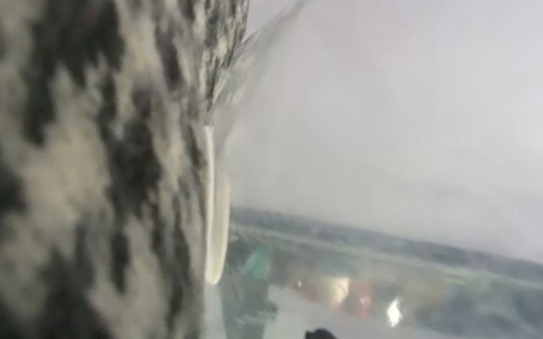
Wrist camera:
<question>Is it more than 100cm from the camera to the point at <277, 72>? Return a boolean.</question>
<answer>false</answer>
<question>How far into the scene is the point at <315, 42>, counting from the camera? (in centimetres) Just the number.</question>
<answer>51.5</answer>
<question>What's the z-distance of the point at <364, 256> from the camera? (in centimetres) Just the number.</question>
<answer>73.2</answer>
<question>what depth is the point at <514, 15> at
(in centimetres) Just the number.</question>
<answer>47.2</answer>
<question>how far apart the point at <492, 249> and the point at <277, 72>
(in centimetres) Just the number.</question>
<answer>41.9</answer>
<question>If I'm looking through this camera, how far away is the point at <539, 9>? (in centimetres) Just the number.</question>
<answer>46.5</answer>
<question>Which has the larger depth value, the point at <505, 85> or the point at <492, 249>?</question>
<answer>point at <492, 249></answer>
